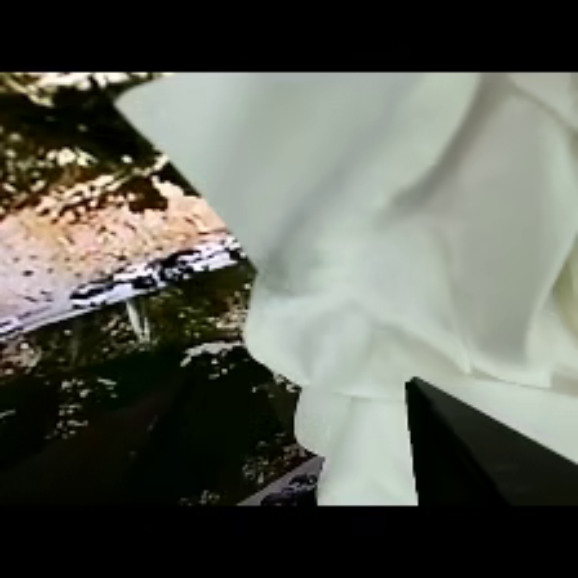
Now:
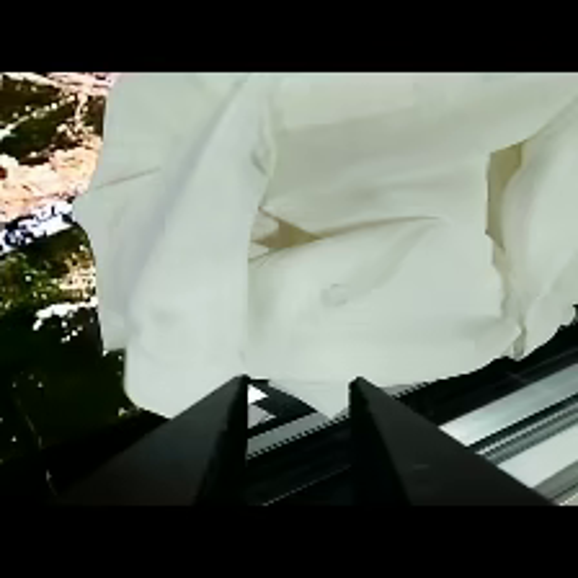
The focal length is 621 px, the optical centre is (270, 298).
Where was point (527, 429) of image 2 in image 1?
out of view
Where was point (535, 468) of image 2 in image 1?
out of view
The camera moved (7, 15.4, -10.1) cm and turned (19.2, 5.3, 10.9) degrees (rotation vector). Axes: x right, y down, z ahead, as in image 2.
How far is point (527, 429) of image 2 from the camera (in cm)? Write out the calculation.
Match in image 1: out of view, so can't triangulate
Estimated depth ≈ 54.6 cm
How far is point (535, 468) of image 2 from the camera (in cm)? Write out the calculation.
Match in image 1: out of view, so can't triangulate
Estimated depth ≈ 55.2 cm
